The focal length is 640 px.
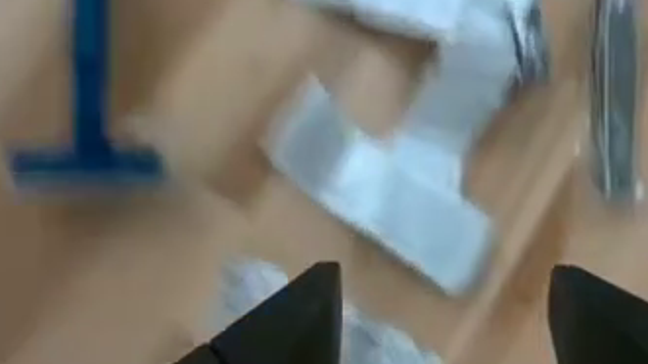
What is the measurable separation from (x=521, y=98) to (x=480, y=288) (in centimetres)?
7.1

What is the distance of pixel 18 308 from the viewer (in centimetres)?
18.3

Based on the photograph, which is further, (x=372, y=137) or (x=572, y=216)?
(x=572, y=216)

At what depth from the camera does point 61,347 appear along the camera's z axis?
7.29 inches

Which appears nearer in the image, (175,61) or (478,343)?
(175,61)

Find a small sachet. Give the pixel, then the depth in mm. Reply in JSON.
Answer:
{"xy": [380, 363], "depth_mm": 207}

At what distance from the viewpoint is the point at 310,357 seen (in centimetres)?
8.1

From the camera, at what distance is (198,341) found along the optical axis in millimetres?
194

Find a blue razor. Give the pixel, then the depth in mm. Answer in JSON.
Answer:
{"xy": [91, 6], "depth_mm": 191}

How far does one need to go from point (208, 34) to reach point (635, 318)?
0.515 feet

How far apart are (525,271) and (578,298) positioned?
5.69 inches

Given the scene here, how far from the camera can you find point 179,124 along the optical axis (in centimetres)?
19.7

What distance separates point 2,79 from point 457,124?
140 mm

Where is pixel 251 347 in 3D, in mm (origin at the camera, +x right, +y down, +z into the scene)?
(-8, 19, 74)

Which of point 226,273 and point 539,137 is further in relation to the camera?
point 539,137

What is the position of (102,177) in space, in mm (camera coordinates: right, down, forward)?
(-62, -1, 185)

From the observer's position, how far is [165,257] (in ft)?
0.635

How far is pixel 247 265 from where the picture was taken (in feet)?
0.650

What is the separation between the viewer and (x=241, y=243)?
0.199 m
